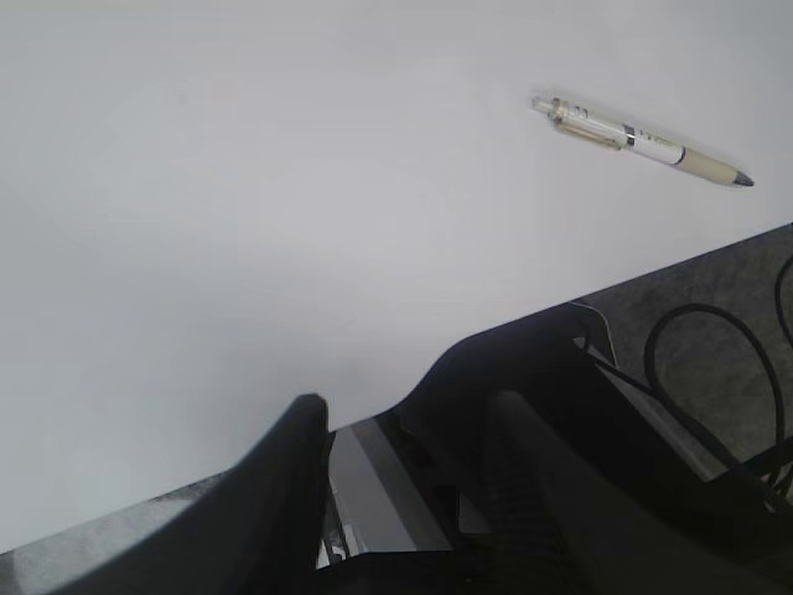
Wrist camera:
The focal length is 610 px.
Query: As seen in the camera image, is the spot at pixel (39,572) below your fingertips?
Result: yes
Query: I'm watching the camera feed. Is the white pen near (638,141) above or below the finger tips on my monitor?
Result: above
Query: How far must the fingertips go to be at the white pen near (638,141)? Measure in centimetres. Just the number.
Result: 29.1
